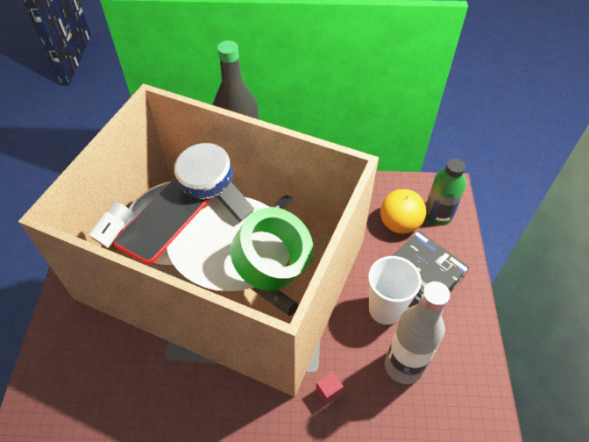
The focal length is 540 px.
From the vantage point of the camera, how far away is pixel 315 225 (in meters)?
0.958

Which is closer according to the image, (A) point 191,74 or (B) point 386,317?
(B) point 386,317

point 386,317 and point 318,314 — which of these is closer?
point 318,314

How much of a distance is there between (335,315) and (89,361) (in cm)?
38.9

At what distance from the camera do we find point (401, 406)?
787mm

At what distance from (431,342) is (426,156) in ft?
4.243

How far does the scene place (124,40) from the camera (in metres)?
1.223

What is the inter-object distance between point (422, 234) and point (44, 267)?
1.214m

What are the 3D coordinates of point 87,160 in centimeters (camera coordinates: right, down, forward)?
(-30.3, -8.9, 78.5)

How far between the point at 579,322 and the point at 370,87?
0.692 meters

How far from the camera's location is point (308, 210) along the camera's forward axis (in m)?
0.931

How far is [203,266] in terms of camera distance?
2.567ft

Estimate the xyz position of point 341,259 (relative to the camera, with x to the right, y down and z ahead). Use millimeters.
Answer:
(67, 54, 767)

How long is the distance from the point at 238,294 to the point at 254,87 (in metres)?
0.620

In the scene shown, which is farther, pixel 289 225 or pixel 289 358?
pixel 289 225

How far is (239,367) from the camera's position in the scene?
31.43 inches

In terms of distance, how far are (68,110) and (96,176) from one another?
1378mm

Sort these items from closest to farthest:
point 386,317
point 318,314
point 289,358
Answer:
point 289,358, point 318,314, point 386,317

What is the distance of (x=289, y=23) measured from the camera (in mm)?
1172

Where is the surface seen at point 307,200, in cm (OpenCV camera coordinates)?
(2.2, -3.5, 91.1)

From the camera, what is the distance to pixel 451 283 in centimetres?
86.2

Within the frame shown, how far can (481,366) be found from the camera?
0.823 metres

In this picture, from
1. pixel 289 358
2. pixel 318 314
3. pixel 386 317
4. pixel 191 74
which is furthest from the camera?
pixel 191 74
